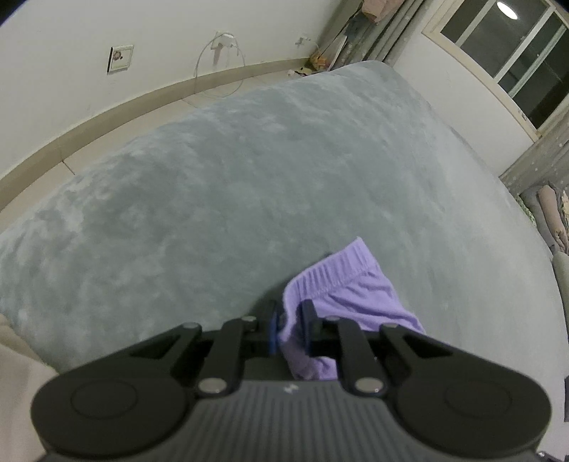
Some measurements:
### Pixel <485, 90> — depth?
[a] 145.8 cm
[b] 67.1 cm
[a] 145.8 cm

### Pixel <285, 271> — depth?
[a] 18.1 cm
[b] 37.6 cm
[c] 8.7 cm
[d] 78.4 cm
[a] 18.1 cm

### Pixel <375, 277> — depth?
[a] 8.4 cm
[b] 17.1 cm
[c] 12.0 cm
[b] 17.1 cm

